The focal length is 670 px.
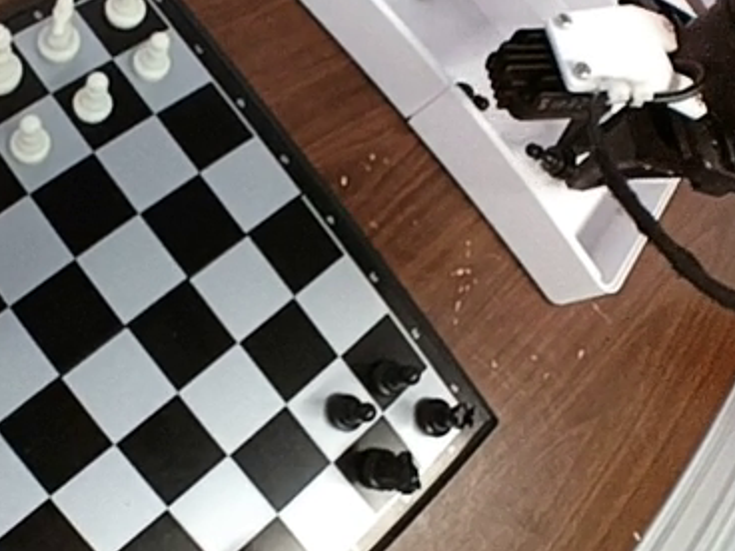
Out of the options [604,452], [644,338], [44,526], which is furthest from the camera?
[644,338]

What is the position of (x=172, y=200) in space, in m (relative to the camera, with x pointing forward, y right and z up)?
(0.261, -0.078, 0.030)

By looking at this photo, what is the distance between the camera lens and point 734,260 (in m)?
0.472

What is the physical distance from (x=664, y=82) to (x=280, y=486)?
23.4cm

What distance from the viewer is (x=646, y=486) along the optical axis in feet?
1.243

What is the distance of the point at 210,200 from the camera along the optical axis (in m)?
0.268

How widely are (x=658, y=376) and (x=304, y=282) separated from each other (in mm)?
251

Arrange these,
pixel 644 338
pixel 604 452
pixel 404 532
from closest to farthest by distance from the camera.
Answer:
pixel 404 532 < pixel 604 452 < pixel 644 338

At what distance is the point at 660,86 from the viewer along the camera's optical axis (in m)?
0.268

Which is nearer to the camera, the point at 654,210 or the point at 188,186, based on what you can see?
the point at 188,186

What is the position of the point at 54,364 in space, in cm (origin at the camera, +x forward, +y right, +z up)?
(22.6, -11.4, -3.3)

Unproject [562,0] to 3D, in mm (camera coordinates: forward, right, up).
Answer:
(429, 139, 188)

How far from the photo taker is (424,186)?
34.1 centimetres

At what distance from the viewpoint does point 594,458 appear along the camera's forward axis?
361 mm

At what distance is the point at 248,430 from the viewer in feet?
0.840

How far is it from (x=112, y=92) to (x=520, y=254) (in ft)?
0.721

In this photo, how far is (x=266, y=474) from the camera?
255 mm

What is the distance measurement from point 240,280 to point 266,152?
0.059 m

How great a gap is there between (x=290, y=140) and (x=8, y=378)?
156mm

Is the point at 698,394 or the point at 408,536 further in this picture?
the point at 698,394

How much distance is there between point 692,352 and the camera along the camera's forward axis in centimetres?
42.3

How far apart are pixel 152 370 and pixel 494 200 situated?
0.192 meters

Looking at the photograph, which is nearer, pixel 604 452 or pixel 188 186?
pixel 188 186
